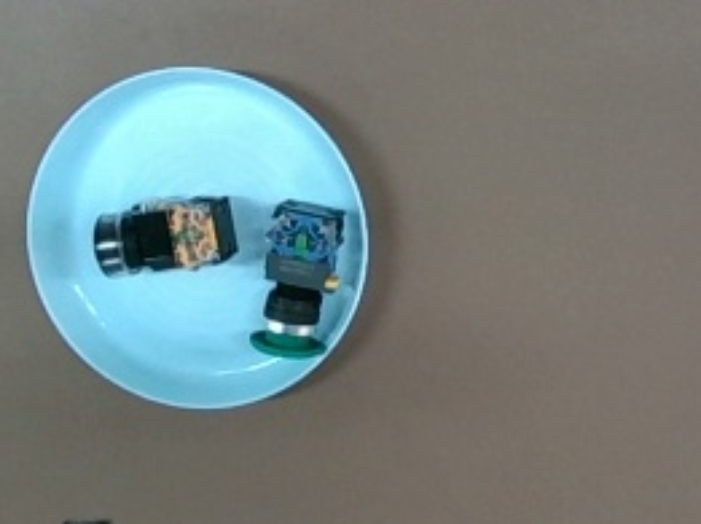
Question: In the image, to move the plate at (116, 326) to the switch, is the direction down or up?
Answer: up

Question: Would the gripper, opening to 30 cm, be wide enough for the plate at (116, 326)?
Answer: yep

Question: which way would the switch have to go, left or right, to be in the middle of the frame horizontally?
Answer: right

